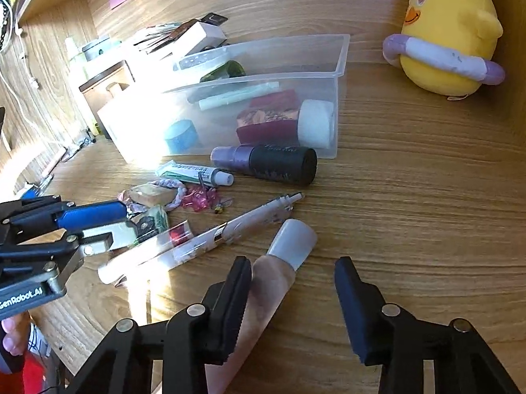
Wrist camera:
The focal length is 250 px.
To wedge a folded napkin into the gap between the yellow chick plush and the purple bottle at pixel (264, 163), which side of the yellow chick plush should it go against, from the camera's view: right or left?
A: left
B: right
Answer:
A: left
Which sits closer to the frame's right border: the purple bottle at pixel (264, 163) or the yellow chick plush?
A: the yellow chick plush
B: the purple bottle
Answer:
A: the yellow chick plush
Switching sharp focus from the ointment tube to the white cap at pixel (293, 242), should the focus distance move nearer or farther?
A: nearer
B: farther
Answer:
A: nearer
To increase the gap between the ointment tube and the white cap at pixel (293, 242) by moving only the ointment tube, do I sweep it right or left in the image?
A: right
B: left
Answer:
B: left
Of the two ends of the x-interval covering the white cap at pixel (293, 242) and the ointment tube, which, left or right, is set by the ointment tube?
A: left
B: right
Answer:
A: left
